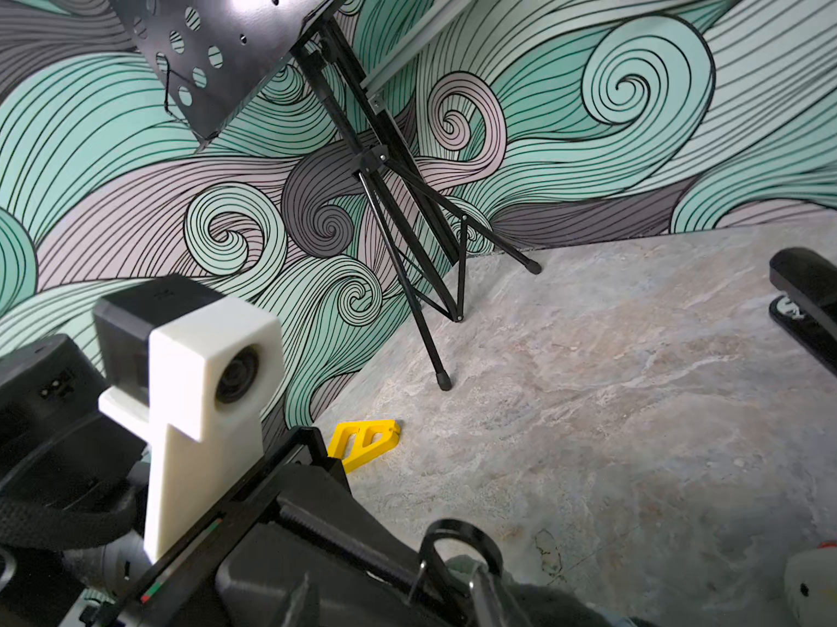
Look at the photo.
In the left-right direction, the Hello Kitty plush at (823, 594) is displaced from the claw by 9 inches to the right.
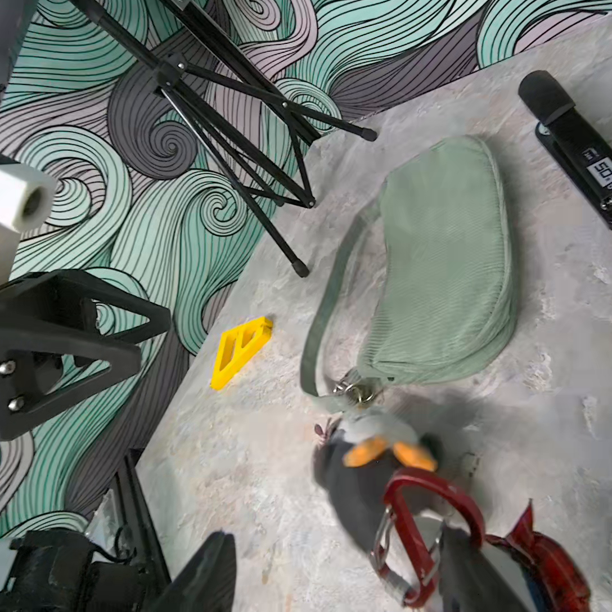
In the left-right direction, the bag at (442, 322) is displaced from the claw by 4 inches to the right.
